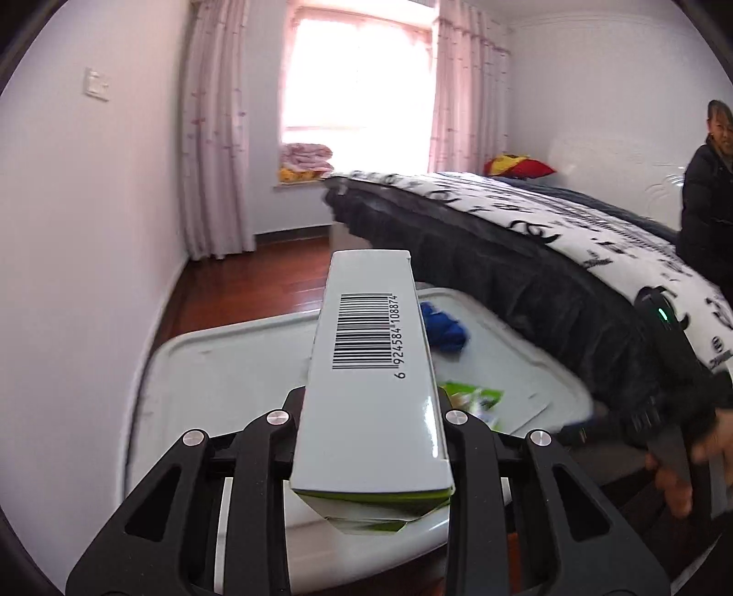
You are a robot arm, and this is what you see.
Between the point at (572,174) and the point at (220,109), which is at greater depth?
Probably the point at (572,174).
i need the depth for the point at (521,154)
About 7.2 feet.
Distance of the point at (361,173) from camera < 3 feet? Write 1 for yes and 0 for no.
0
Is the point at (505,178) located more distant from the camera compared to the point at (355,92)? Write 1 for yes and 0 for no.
1
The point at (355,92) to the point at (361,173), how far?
~4.3 feet
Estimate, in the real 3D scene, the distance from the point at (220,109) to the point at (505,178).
I'd say 7.6 feet.
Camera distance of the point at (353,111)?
Its depth is about 6.2 feet.
